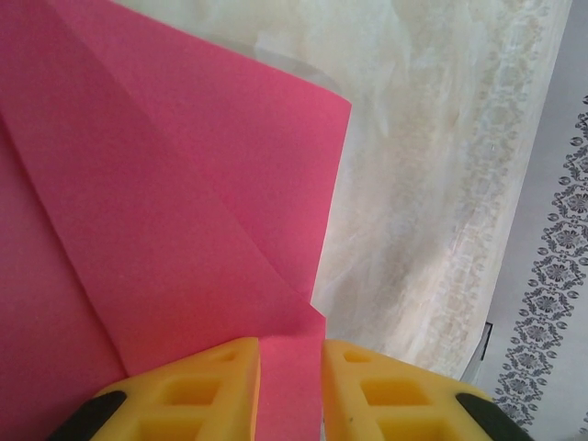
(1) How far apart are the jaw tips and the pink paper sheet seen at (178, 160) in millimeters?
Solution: Close to 58 millimetres.
